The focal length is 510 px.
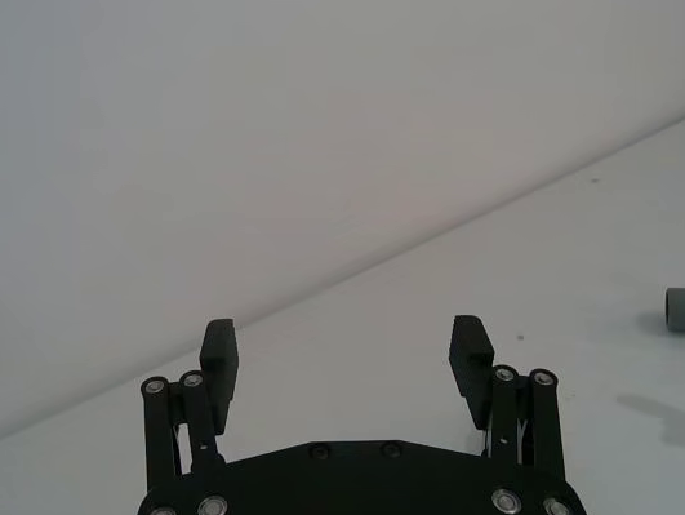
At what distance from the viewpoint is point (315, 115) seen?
1.224 feet

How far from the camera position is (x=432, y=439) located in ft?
0.90

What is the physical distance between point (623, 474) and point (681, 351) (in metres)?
0.11

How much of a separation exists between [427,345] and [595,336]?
10.9 cm

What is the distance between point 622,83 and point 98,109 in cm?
54.7

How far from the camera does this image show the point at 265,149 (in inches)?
14.19

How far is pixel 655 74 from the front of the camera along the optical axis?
1.995ft

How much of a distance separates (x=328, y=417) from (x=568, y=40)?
43.3 centimetres

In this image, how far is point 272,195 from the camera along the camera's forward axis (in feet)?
1.24

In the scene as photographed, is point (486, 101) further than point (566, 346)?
Yes

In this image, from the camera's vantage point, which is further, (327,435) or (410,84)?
(410,84)

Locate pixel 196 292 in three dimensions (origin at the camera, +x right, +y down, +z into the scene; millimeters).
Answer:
(-108, 26, 374)

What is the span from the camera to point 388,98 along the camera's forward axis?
1.332ft

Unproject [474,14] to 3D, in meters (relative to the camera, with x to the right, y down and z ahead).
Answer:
(0.108, -0.199, 0.425)

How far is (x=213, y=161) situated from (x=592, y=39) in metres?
0.41

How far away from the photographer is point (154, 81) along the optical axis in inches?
11.86

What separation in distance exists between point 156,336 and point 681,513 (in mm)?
329

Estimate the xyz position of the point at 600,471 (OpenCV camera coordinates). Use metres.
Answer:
(0.127, 0.106, 0.248)

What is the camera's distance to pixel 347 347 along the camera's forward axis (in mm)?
344

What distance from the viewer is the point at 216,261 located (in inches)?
14.66

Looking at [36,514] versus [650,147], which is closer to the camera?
[36,514]

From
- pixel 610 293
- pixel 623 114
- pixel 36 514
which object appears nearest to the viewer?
pixel 36 514

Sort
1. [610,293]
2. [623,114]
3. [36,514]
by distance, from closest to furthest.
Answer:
[36,514] < [610,293] < [623,114]
